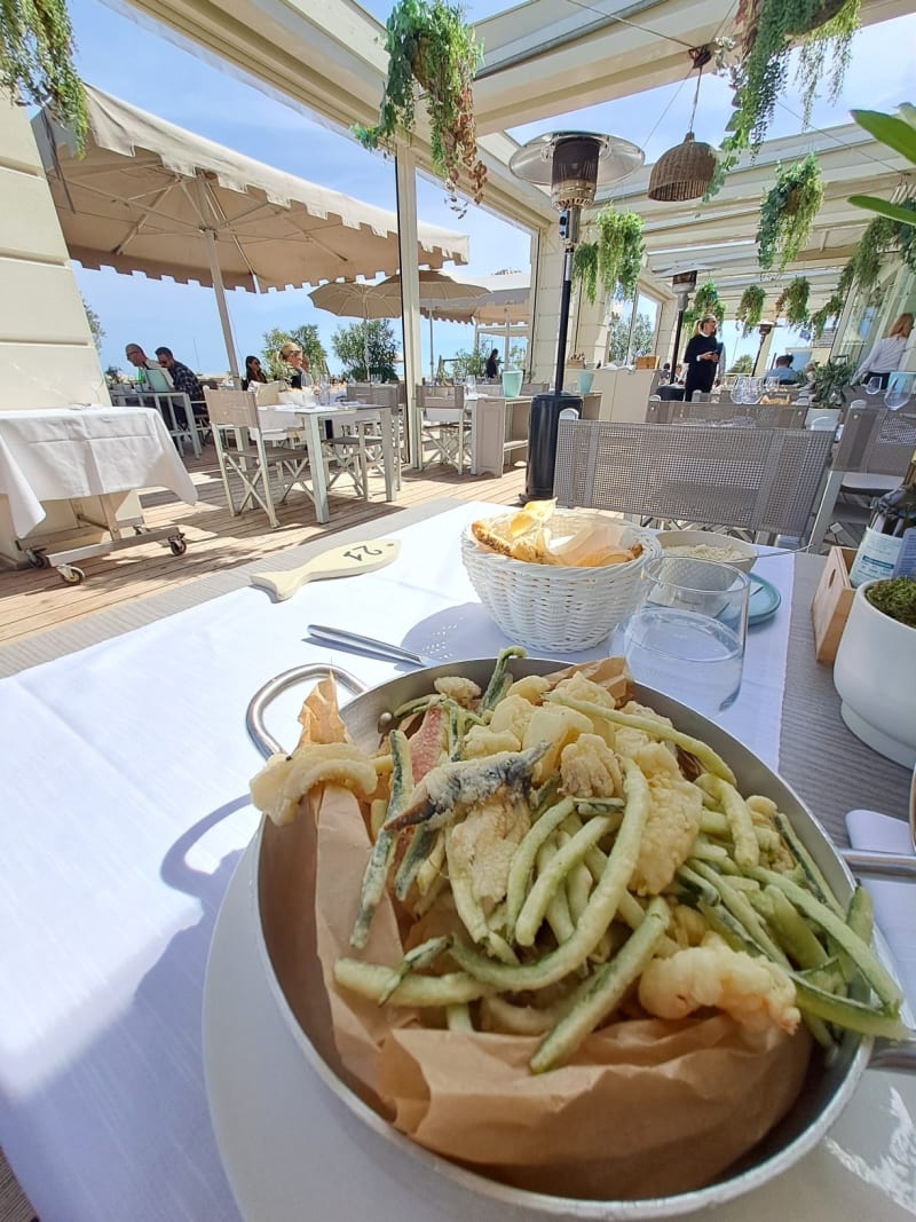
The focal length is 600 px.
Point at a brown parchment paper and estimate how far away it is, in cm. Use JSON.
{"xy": [489, 1080], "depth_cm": 18.9}
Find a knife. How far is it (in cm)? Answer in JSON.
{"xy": [368, 645], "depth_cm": 52.0}
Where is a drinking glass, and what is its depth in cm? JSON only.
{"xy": [689, 631], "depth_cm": 44.2}
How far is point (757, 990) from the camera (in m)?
0.193
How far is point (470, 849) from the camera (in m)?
0.232
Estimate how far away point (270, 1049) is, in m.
0.244
